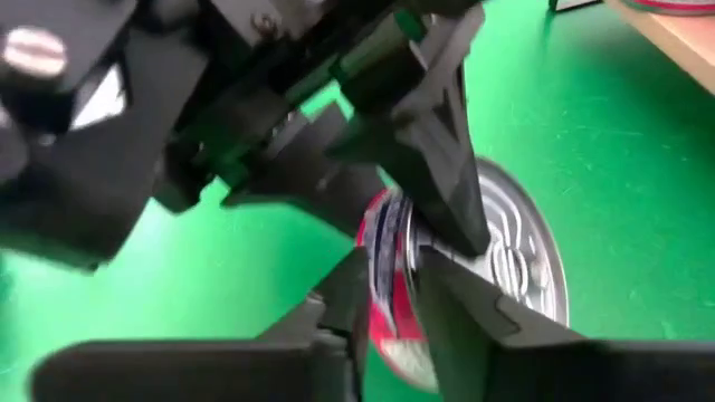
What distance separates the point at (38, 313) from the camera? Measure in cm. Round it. 23 centimeters
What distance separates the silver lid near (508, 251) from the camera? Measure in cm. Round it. 13 centimeters
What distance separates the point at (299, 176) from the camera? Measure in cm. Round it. 14 centimeters
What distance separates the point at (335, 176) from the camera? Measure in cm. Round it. 14 centimeters
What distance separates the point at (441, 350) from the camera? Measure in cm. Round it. 8 centimeters
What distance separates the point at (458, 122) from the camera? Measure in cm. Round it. 11 centimeters
